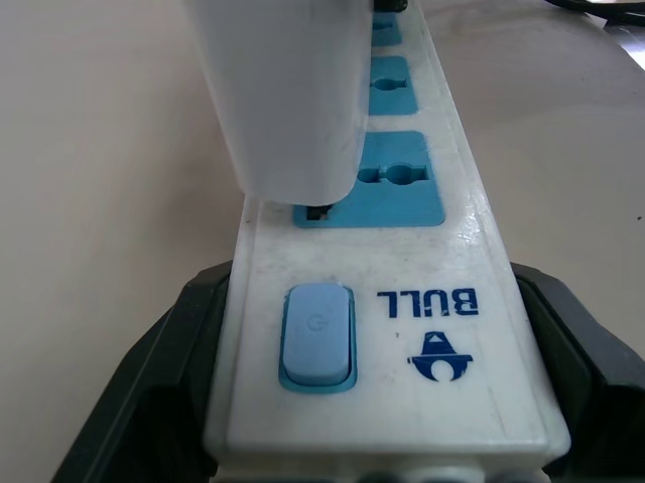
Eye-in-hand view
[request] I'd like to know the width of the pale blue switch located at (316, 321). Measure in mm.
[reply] About 11mm
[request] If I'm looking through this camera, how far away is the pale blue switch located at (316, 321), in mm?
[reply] About 67mm
